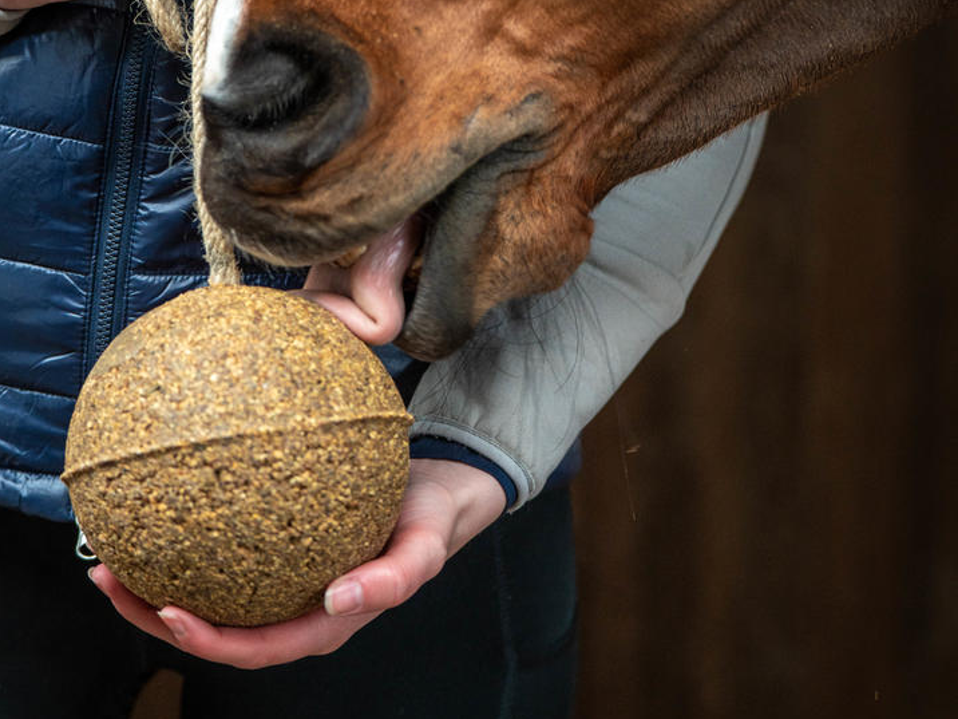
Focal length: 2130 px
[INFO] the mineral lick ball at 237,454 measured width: 12.9cm
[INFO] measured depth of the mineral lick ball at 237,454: 78.8cm
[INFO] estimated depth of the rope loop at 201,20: 85.5cm
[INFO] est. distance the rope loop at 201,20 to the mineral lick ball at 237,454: 18.2cm
